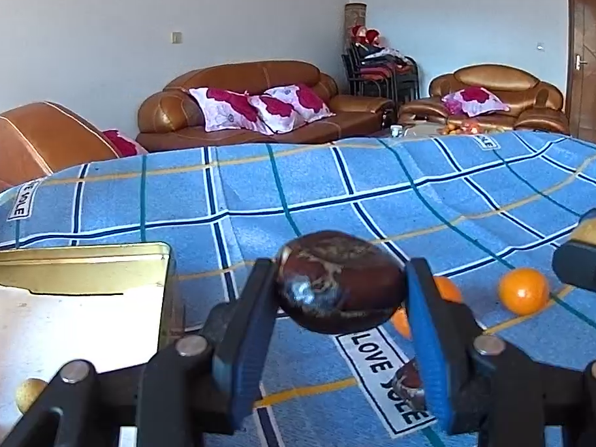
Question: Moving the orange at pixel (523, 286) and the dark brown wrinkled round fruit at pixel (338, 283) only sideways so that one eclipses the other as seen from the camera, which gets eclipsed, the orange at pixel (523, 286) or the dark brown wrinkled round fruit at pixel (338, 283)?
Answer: The orange.

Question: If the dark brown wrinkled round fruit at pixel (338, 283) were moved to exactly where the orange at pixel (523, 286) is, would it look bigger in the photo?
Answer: No.

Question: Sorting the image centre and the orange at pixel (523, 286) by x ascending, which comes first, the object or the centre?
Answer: The centre.

